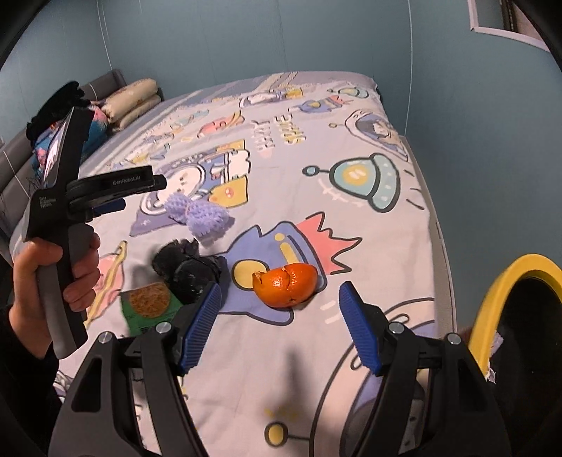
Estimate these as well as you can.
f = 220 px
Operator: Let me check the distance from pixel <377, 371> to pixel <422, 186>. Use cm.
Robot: Around 119.4 cm.
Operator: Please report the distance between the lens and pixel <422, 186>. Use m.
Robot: Depth: 0.963 m.
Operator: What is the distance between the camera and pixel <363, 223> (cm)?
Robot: It's roughly 26.9 cm from the lens.
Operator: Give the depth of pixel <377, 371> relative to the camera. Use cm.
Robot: 6.0 cm from the camera.
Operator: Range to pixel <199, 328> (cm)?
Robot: It's about 8.3 cm away.
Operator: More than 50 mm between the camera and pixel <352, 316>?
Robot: yes
